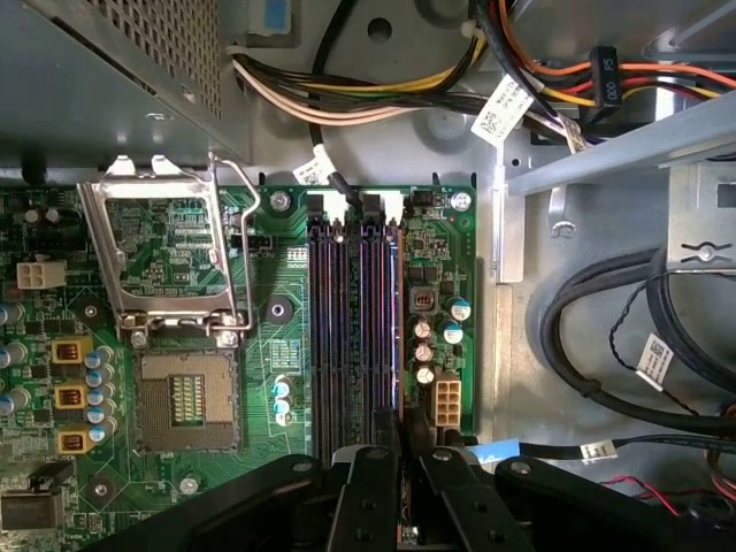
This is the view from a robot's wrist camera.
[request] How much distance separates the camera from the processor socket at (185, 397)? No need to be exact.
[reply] Around 18 centimetres.
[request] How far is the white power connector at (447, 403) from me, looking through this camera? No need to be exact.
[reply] 18 centimetres from the camera.
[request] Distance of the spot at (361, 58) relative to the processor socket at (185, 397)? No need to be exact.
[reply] 16 centimetres or so.
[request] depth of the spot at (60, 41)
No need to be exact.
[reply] The depth is 7 centimetres.
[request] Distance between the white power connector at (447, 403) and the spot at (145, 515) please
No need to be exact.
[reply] Just about 14 centimetres.
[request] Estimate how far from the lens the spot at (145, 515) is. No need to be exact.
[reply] Somewhere near 19 centimetres.
